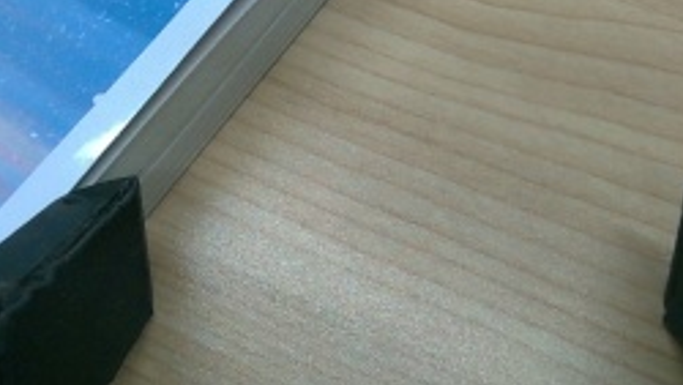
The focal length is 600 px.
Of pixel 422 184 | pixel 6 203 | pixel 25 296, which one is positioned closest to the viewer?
pixel 25 296

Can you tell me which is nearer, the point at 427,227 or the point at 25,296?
the point at 25,296

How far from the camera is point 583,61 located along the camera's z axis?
12.1 centimetres

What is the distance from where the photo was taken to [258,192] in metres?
0.110

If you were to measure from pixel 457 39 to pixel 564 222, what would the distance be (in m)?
0.044

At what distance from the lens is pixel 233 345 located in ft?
0.324

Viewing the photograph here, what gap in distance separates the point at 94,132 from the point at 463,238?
0.063m

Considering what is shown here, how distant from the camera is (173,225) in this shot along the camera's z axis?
108mm

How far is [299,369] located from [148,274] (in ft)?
0.095

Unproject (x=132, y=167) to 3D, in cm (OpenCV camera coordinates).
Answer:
(-3.4, -0.4, 9.7)

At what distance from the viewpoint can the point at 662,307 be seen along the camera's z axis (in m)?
0.099

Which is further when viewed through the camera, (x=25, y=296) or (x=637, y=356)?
(x=637, y=356)

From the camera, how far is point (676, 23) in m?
0.125

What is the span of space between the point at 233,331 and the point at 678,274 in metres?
0.069

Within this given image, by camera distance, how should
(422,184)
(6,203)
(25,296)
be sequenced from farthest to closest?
(422,184)
(6,203)
(25,296)

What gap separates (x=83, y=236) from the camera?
0.068m

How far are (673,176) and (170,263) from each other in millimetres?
93

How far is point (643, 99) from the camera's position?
0.382 feet

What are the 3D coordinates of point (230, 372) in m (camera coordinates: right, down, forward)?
(-0.018, 0.029, 0.097)

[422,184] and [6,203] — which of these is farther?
[422,184]

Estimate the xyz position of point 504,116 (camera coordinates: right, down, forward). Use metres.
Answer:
(0.032, -0.015, 0.115)

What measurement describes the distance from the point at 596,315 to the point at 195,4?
86 mm

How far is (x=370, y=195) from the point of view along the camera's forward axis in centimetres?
10.9
